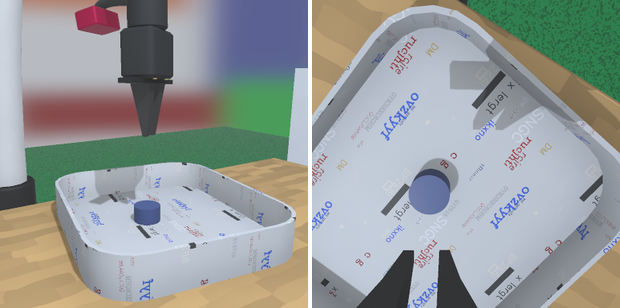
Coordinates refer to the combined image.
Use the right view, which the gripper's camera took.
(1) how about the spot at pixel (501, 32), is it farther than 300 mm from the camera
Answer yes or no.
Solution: No.
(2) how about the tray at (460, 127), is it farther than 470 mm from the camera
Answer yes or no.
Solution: No.
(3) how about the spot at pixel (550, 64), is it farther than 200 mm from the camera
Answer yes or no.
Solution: Yes.
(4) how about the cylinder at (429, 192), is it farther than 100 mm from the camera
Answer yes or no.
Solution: Yes.
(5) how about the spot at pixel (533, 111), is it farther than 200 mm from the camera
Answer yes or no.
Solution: Yes.
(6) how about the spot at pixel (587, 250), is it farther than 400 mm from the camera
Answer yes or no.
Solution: No.
